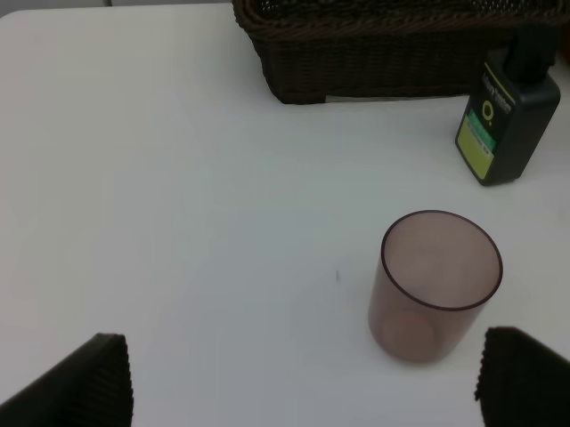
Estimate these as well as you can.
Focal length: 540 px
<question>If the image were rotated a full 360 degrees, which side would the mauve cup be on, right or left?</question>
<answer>Right.</answer>
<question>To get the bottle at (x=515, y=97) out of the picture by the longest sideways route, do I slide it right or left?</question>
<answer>Left.</answer>
